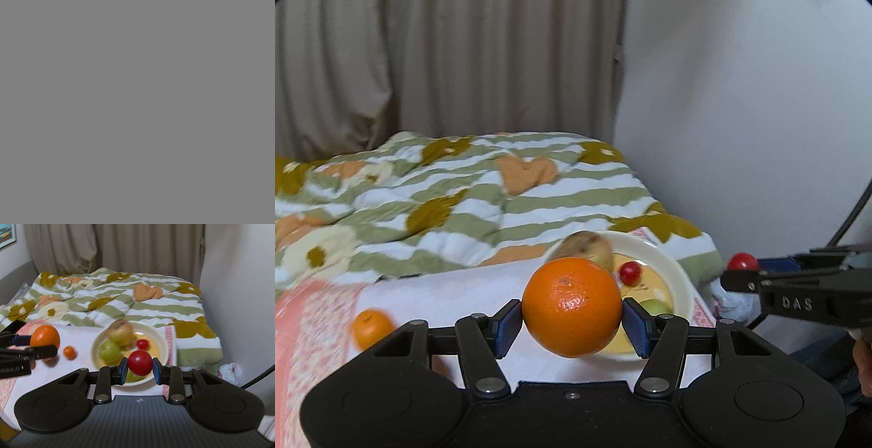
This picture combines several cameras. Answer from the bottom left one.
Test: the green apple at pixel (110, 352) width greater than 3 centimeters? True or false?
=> True.
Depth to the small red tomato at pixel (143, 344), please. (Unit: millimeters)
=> 336 millimeters.
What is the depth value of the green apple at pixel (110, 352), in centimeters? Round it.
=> 29 centimeters.
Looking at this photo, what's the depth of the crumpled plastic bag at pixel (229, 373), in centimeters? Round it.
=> 54 centimeters.
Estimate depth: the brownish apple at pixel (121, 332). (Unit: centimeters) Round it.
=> 32 centimeters.
